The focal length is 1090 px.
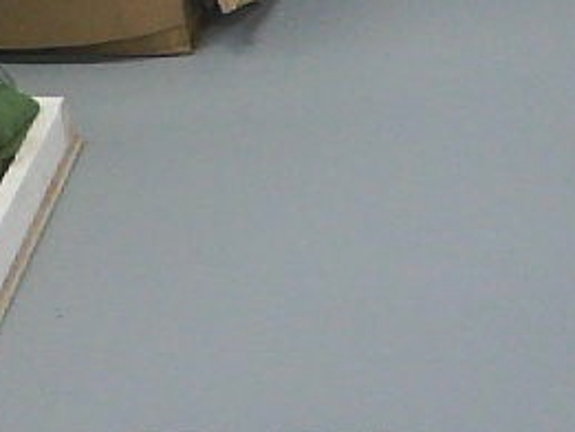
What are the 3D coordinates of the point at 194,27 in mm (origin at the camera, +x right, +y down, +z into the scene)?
(-182, -370, 2142)

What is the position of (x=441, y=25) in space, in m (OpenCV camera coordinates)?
(0.295, -0.366, 2.115)

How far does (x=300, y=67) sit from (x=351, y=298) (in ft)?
2.179

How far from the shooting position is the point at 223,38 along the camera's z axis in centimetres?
214.5

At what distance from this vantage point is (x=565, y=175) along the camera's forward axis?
5.556 feet

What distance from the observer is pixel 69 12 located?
2.016 meters

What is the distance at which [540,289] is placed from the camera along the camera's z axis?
1.490 m

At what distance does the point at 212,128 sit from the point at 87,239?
0.343 m

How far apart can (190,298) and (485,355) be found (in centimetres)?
41.1

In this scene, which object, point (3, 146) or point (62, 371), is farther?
point (3, 146)

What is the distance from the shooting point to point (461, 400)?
52.63 inches

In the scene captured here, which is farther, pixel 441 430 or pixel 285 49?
pixel 285 49

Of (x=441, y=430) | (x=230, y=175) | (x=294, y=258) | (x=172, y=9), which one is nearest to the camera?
(x=441, y=430)

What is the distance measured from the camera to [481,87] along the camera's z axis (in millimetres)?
1925

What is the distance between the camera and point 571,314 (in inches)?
56.93

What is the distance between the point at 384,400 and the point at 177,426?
0.261 m

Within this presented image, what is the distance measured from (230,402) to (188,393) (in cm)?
5.6

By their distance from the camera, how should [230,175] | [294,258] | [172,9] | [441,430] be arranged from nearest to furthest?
[441,430], [294,258], [230,175], [172,9]

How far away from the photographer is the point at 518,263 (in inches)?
60.41

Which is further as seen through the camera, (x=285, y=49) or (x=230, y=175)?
(x=285, y=49)

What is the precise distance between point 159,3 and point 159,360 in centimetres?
84.0

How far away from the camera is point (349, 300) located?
1494 mm

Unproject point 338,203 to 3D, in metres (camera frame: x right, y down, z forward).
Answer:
(0.077, -0.019, 1.677)
